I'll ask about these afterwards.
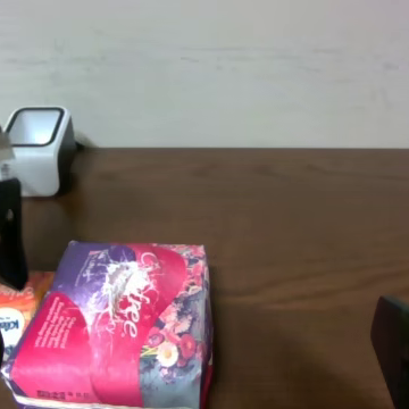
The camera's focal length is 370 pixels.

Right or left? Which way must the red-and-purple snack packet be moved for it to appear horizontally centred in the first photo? Right.
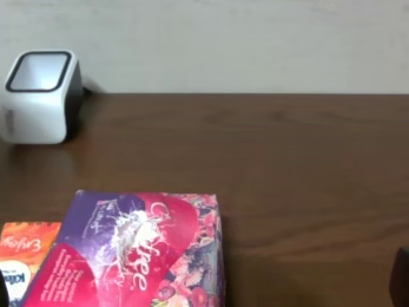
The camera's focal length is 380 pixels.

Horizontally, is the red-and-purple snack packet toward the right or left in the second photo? Left.
